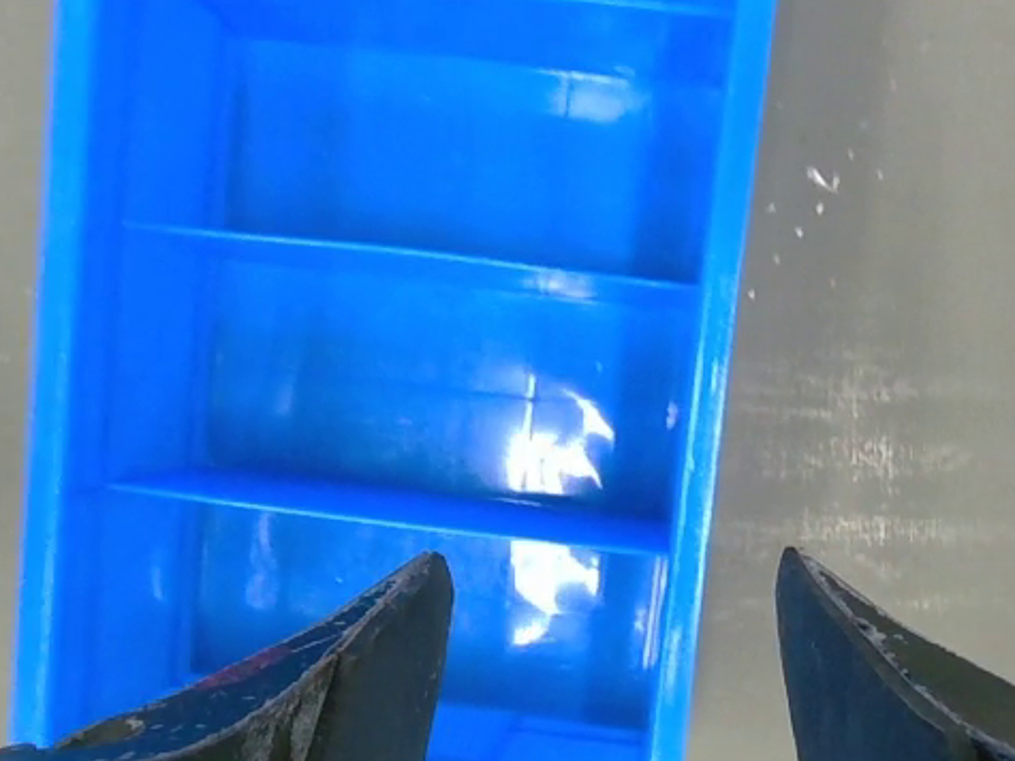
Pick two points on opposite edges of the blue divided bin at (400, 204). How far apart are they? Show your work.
Actual size ≈ 19.6 cm
Edges: (39, 360), (723, 405)
Size in the image = √((723 − 39)² + (405 − 360)²) = 685 px
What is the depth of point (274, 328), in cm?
31.8
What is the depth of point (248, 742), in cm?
7.1
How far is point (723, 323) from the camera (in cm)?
23.1
